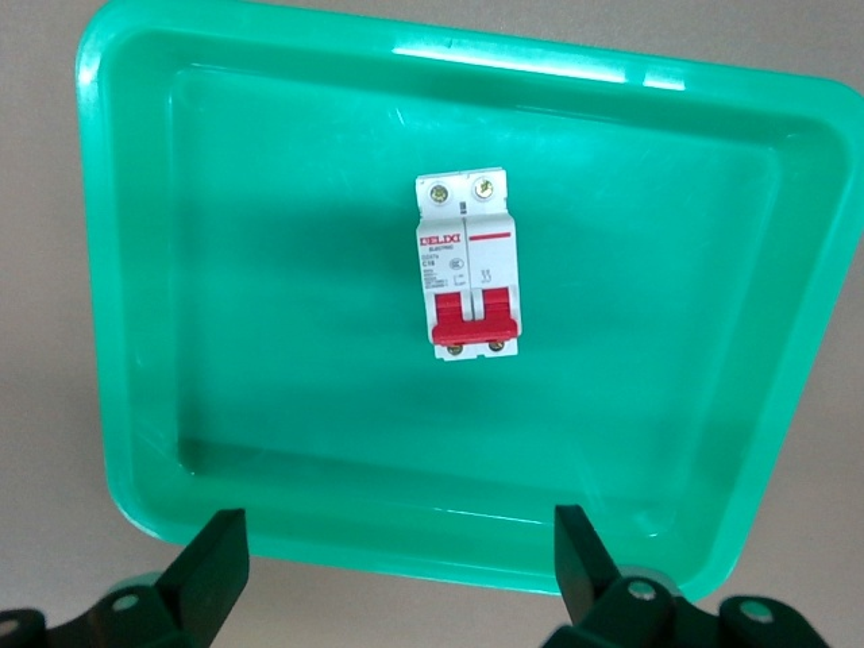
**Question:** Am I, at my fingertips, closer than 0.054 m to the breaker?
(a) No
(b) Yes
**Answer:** a

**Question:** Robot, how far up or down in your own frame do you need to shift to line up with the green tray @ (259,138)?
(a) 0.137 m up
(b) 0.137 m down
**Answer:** a

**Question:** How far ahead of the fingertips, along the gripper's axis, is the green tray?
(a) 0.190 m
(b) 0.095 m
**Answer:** b

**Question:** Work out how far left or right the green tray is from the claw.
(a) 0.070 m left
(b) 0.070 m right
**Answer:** a

